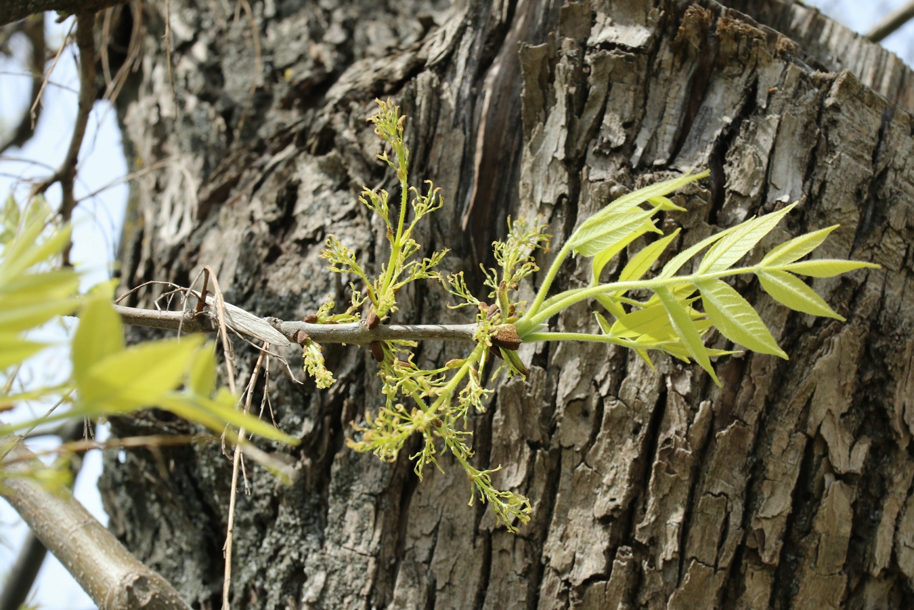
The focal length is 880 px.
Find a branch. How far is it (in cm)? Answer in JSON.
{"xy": [292, 327], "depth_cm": 36.8}
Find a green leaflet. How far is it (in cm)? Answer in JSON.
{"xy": [221, 413], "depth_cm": 20.5}
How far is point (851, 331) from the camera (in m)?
0.45
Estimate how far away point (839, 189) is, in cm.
46.5
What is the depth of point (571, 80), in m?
0.50
